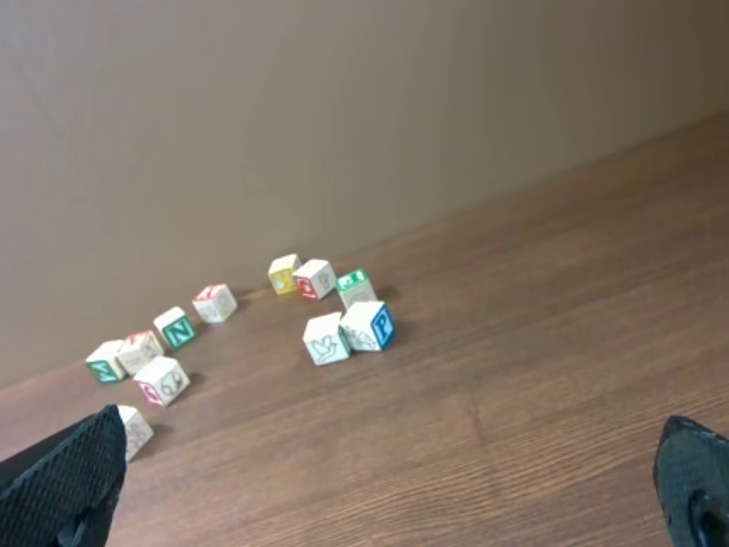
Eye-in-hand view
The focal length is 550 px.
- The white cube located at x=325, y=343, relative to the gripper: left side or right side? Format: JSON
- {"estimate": "left"}
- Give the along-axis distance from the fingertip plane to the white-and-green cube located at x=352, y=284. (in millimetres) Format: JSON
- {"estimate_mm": 368}
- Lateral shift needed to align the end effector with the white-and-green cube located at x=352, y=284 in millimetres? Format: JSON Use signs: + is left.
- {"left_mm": 37}
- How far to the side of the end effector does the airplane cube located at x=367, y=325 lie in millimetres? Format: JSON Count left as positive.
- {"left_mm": 20}
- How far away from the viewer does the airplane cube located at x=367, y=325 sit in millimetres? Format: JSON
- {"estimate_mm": 438}
